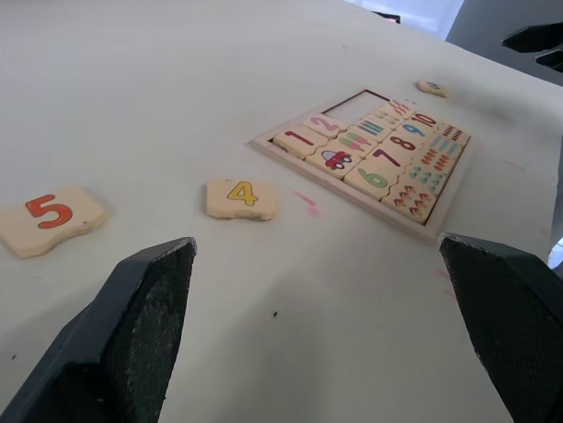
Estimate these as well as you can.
Q1. Depth to the point at [88, 197], please. (in mm)
A1. ~163mm.

Q2. camera to the point at [4, 205] distance pls
(in mm)
A2. ~150mm.

Q3. Estimate how far from the lens the point at [253, 304] is. (in mm)
A3. ~143mm.

